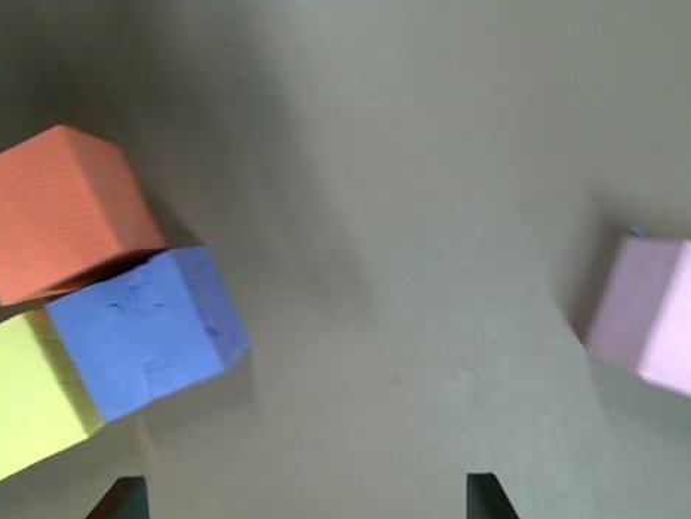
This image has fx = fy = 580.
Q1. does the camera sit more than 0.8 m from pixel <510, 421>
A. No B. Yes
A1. A.

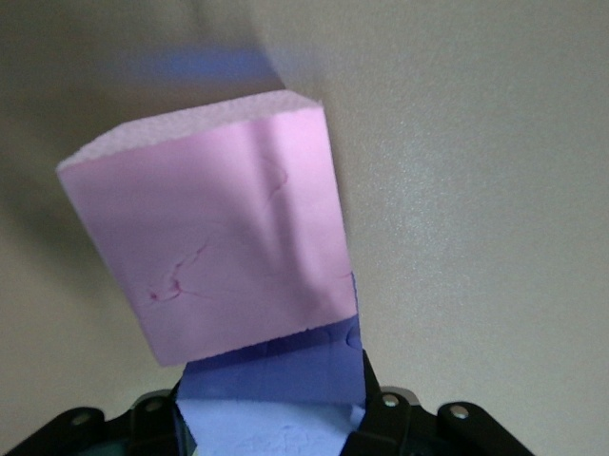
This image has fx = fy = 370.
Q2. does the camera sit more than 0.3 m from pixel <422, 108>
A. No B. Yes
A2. A.

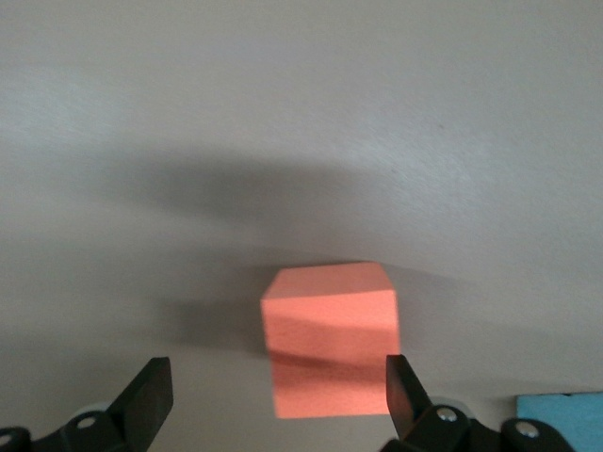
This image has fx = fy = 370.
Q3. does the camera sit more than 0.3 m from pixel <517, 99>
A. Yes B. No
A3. B.

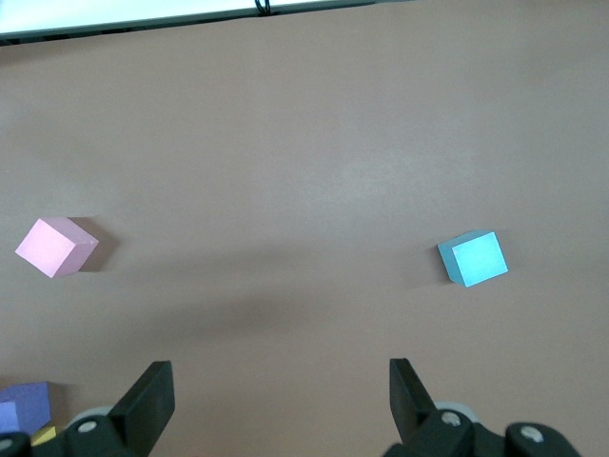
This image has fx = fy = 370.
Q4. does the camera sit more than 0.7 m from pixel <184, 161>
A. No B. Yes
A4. A.

